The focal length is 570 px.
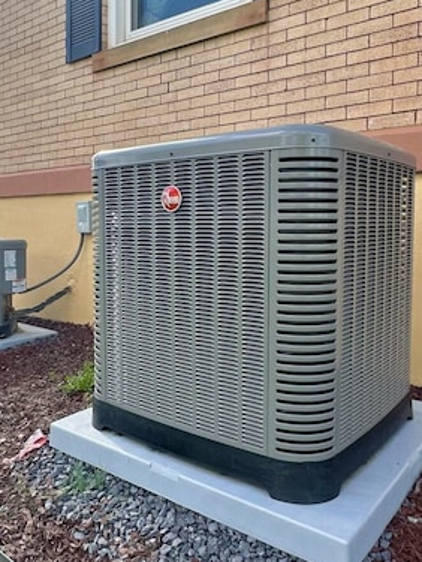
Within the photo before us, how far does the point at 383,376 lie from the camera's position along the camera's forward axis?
2.03m

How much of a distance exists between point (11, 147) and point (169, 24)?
198 centimetres

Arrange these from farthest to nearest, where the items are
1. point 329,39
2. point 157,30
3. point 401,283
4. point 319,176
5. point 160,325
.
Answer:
point 157,30 → point 329,39 → point 401,283 → point 160,325 → point 319,176

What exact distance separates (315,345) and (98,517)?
907mm

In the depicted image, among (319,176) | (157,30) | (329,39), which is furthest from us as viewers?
(157,30)

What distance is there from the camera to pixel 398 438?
2148 millimetres

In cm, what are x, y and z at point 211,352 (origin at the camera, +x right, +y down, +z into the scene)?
(-1, 21, 173)

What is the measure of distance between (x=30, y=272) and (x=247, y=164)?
3.70 metres

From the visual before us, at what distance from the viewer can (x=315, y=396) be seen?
1.61 m

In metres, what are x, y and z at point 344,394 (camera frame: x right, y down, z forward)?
(0.38, 0.32, 1.72)

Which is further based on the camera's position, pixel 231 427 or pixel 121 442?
pixel 121 442

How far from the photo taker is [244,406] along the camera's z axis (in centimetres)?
168

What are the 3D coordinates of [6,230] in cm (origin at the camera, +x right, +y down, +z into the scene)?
(-189, -47, 510)

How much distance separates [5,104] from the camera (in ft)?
16.9

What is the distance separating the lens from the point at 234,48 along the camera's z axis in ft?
11.4

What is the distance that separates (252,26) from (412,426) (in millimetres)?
2372

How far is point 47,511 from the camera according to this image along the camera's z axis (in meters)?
1.90

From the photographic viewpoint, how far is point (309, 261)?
1.56 metres

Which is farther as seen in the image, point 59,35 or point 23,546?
point 59,35

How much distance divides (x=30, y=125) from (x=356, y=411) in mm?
4104

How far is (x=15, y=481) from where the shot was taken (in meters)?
2.09

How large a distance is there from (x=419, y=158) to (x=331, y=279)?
4.85 feet

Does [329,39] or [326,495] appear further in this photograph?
[329,39]
